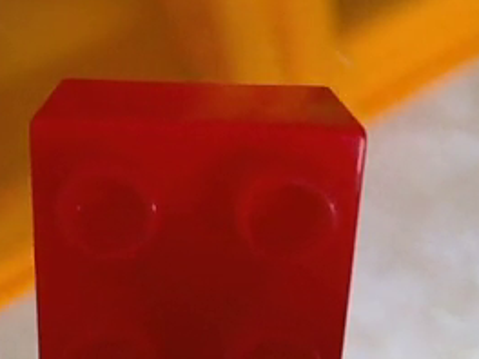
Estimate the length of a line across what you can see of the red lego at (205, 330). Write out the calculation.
Actual size ≈ 3.1 cm
Endpoints: (40, 330), (343, 330)
Size in the image = 343 - 40 = 303 px
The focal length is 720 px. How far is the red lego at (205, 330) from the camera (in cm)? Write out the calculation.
Distance = focal length · actual size / size in the image = 720 · 3.1 / 303 = 7.4 cm
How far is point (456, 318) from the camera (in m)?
0.208
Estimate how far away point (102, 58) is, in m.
0.194
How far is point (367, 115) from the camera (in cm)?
17.1
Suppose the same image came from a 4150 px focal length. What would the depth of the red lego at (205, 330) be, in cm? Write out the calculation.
Distance = focal length · actual size / size in the image = 4150 · 3.1 / 303 = 42.5 cm
